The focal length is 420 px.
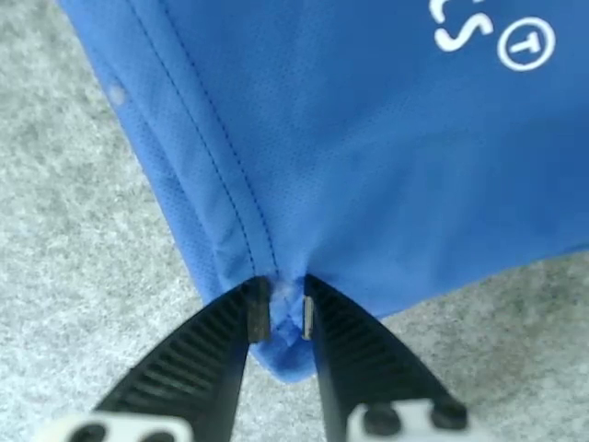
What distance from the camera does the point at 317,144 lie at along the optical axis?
0.353 ft

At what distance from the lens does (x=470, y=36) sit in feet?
0.322

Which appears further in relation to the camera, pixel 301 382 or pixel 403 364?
pixel 301 382

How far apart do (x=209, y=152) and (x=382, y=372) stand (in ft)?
0.212

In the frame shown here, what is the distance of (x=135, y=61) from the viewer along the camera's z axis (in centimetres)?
9.1

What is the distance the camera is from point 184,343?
0.095 meters

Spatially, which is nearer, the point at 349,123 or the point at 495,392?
the point at 349,123

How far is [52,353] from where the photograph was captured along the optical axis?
14.3 centimetres

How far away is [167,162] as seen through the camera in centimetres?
10.5

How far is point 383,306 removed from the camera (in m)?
0.137

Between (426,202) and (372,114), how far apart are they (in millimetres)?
32

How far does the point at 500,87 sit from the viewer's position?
0.346 feet

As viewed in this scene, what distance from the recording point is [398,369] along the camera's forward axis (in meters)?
0.087

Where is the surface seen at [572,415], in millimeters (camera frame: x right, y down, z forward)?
(132, 91, 191)

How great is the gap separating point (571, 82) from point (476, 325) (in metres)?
0.088

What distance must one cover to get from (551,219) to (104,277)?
13.8cm

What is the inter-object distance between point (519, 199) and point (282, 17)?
8.5cm

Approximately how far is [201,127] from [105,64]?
24mm

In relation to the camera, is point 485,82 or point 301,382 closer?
point 485,82

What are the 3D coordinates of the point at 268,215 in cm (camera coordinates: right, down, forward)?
(-0.5, -0.1, 11.6)

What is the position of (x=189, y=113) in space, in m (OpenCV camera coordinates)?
(-0.023, -0.024, 0.099)
